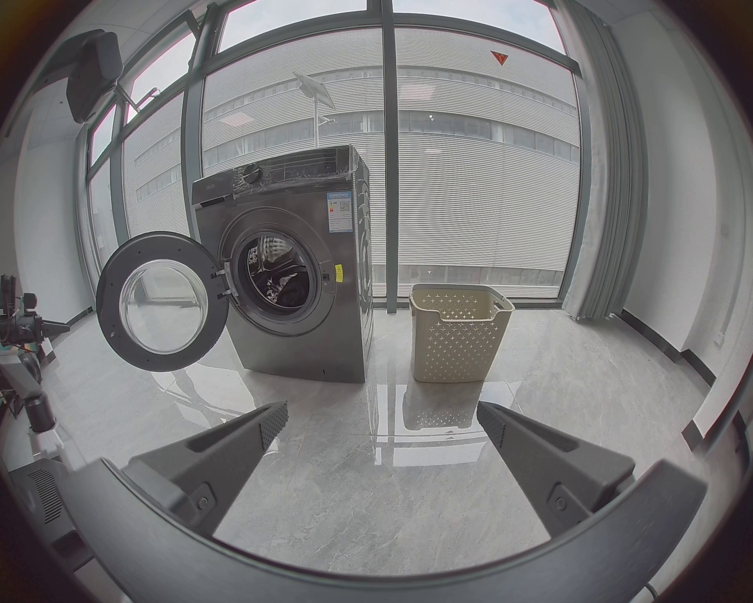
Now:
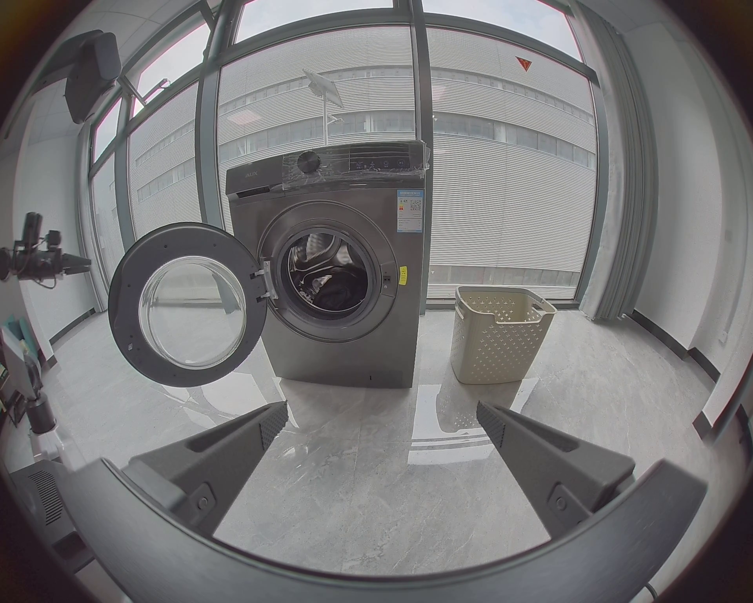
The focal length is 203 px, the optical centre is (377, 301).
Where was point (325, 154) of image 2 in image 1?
[265, 166]
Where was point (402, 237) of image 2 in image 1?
[335, 237]
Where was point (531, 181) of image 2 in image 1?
[505, 177]
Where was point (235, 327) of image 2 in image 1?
[198, 320]
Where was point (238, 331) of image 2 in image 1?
[199, 324]
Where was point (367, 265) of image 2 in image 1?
[307, 264]
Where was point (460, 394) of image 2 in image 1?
[415, 391]
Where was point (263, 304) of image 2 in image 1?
[223, 300]
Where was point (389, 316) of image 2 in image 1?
[331, 312]
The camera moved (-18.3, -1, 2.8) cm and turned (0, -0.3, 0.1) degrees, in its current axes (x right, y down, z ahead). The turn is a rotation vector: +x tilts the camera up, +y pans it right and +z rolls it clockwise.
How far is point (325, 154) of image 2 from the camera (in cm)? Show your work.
Same point in image 1: (265, 166)
Lens distortion: too large to triangulate
Depth ≈ 44.0 cm
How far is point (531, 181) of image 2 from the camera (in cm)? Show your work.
Same point in image 1: (505, 177)
Lens distortion: too large to triangulate
Depth ≈ 101.2 cm
